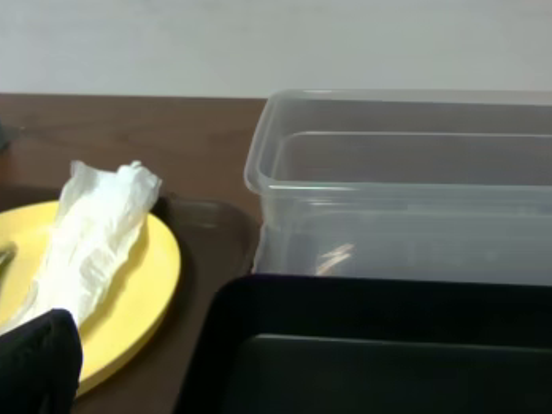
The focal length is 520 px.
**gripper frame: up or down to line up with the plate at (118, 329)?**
In the gripper frame, pointing straight at the plate at (118, 329) requires the gripper to move down.

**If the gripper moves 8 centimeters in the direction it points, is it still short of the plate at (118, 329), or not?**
Yep.

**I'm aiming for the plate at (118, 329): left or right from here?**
Compared with the jaws, the plate at (118, 329) is off to the left.

